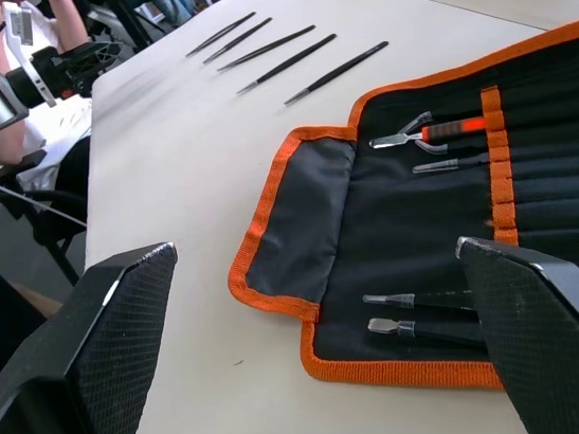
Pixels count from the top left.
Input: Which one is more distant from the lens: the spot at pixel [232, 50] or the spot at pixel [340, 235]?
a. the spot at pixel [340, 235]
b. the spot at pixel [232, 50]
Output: b
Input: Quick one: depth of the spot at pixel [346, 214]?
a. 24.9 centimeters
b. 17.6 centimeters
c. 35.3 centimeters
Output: a
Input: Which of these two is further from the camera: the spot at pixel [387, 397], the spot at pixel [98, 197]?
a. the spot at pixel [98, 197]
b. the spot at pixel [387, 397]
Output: a
